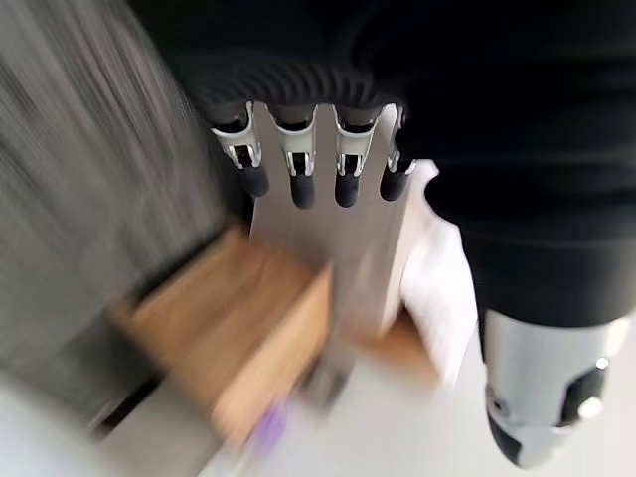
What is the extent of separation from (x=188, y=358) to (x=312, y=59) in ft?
2.436

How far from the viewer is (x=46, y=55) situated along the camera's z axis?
0.500 meters

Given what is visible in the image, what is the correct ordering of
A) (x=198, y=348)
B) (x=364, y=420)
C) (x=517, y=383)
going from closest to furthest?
(x=517, y=383), (x=198, y=348), (x=364, y=420)

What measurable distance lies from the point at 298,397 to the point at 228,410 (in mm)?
318

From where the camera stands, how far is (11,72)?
47.4cm

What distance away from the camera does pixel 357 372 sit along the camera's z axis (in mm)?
992

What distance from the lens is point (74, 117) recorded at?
1.871 ft

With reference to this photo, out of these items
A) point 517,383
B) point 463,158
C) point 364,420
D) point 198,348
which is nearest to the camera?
point 463,158

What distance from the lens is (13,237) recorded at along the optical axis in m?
0.578

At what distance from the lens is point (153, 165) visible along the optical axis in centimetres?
73.2

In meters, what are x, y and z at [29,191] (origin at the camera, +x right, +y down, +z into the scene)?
(-0.543, -0.120, 0.566)

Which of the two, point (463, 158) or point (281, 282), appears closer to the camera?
point (463, 158)

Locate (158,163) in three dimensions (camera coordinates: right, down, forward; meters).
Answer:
(-0.398, -0.222, 0.742)

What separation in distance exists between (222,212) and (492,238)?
98.6 cm

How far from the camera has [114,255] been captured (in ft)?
2.494

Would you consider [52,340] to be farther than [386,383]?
No

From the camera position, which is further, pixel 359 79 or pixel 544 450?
pixel 544 450

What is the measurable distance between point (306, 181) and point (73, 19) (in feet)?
2.087

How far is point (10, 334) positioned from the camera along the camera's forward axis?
644mm

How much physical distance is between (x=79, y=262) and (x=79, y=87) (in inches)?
14.39

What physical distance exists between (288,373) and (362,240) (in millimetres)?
437

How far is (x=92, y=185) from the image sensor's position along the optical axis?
0.648 metres

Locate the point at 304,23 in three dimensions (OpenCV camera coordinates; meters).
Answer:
(-0.004, -0.045, 0.060)
